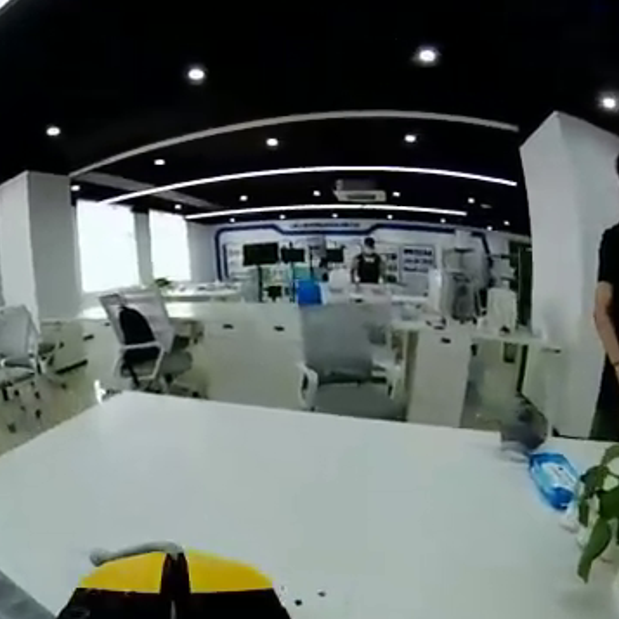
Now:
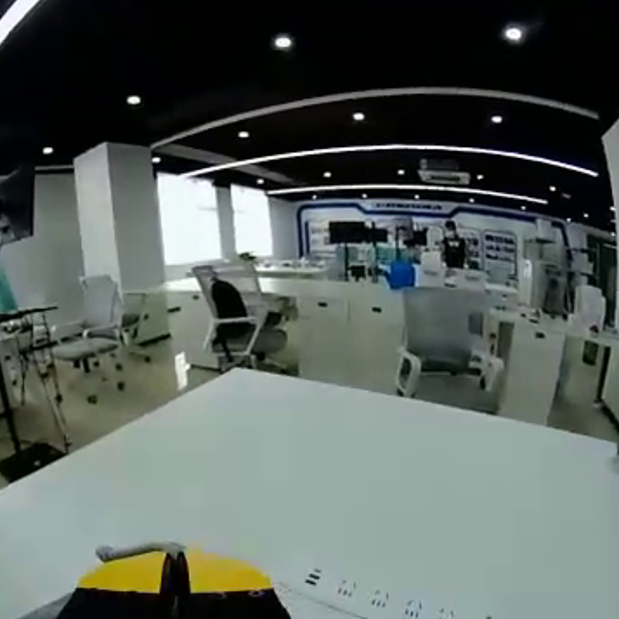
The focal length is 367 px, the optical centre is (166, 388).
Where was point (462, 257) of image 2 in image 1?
[376, 272]
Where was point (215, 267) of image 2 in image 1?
[125, 295]
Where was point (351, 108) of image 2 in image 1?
[265, 134]
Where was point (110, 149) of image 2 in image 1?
[30, 179]
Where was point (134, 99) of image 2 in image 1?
[53, 130]
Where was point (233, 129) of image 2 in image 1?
[150, 156]
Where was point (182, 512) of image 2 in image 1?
[58, 510]
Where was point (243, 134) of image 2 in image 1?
[160, 161]
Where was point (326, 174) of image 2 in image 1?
[243, 197]
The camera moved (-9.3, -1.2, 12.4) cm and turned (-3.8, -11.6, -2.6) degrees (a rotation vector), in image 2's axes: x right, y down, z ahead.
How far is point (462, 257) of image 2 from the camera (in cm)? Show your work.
In image 1: (376, 272)
Lens distortion: too large to triangulate
Estimated depth ≈ 395.6 cm
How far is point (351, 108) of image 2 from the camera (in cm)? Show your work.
In image 1: (265, 134)
Lens distortion: too large to triangulate
Estimated depth ≈ 283.9 cm
